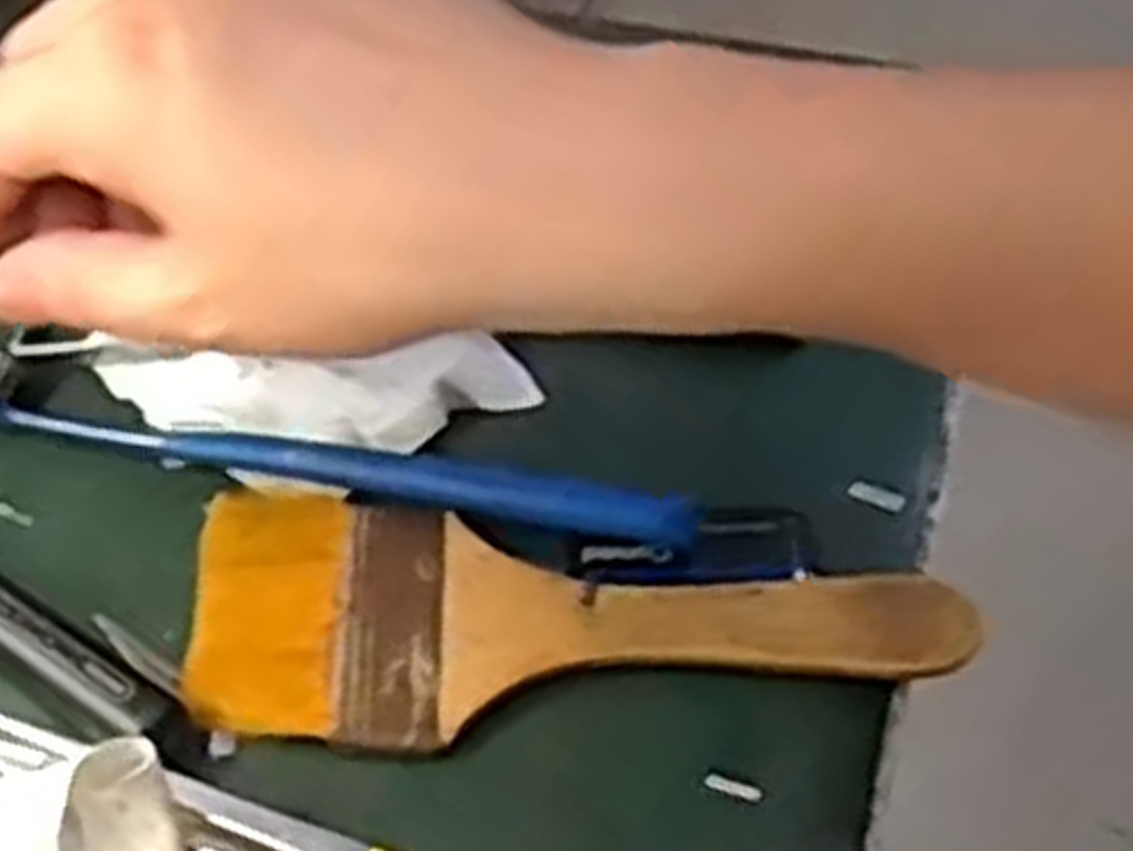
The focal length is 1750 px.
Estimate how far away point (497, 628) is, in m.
0.367
